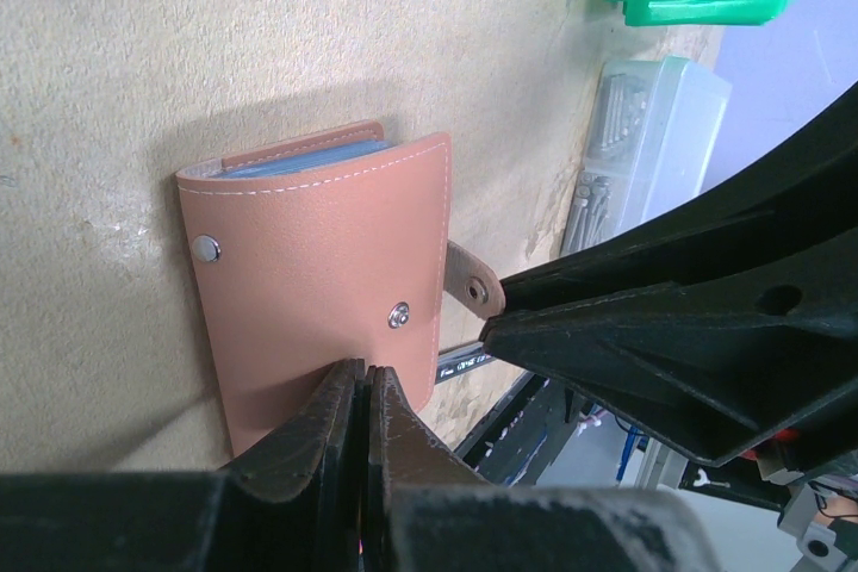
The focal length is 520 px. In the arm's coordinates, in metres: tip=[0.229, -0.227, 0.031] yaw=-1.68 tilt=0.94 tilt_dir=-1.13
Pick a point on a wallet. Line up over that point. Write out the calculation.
Wallet: pixel (319, 238)
Where the gripper would land: (299, 340)
Gap right in the image ≈ -0.015 m (measured in the arm's xy plane; from this camera angle, the point appears right of the landing spot)
Gap up in the image ≈ 0.044 m
Image right, in the arm's axes = (cos(yaw), sin(yaw)) = (cos(-1.68), sin(-1.68)) = (-0.109, -0.994)
Image up, in the arm's axes = (-sin(yaw), cos(yaw)) = (0.994, -0.109)
Move = gap right · image right + gap up · image up = -0.015 · (-0.109, -0.994) + 0.044 · (0.994, -0.109) = (0.045, 0.010) m
New position = tip + move = (0.229, -0.227) + (0.045, 0.010) = (0.274, -0.217) m
Distance to move = √(0.045² + 0.010²) = 0.046 m
Lined up to begin with (within 0.02 m)? 0.046 ≥ 0.02, so no
